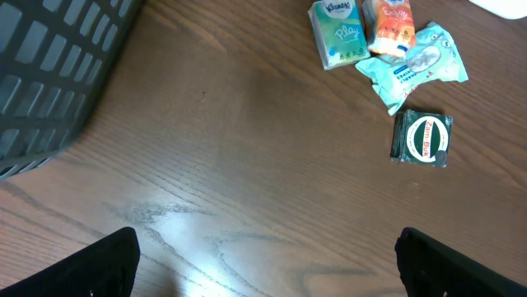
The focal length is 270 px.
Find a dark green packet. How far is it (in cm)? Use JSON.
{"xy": [422, 130], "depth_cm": 32.2}
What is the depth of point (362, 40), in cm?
29.9
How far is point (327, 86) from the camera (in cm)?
32.9
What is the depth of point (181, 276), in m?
0.316
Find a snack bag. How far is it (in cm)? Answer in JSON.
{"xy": [389, 17], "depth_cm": 28.8}
